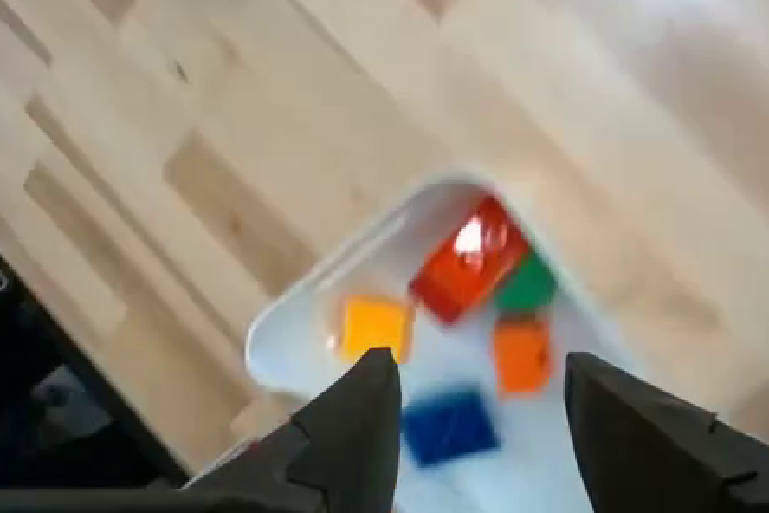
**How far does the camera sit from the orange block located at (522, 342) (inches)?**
10.3 inches.

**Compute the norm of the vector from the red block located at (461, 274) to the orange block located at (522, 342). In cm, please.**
4.3 centimetres.

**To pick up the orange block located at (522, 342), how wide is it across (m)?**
0.026 metres.

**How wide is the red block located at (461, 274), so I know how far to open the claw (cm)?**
3.2 centimetres.

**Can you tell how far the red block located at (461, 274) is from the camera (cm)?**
26.9 centimetres.

